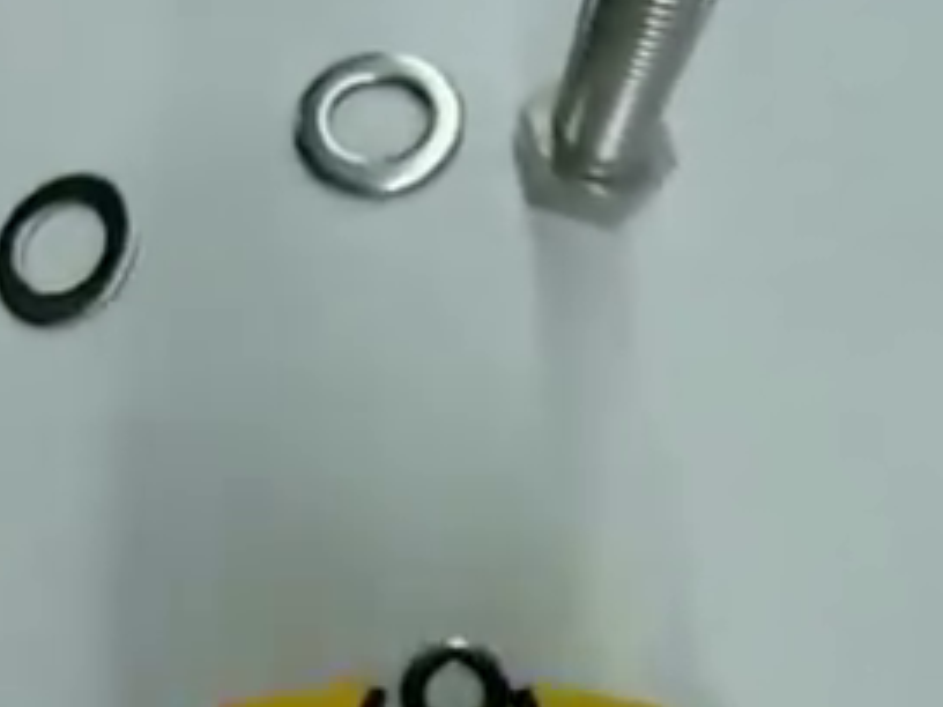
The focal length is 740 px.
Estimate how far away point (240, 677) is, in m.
0.121
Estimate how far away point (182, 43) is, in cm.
15.5
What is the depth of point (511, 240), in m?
0.140
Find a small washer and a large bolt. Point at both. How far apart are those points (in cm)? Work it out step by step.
Small washer: at (365, 175), depth ≈ 14.4 cm
Large bolt: at (598, 150), depth ≈ 12.4 cm
Gap in the image plane ≈ 4.2 cm
Depth gap = 14.4 − 12.4 = 2.0 cm
Distance = √(gap in the image plane² + depth gap²) = √(4.2² + 2.0²) = 4.7 cm
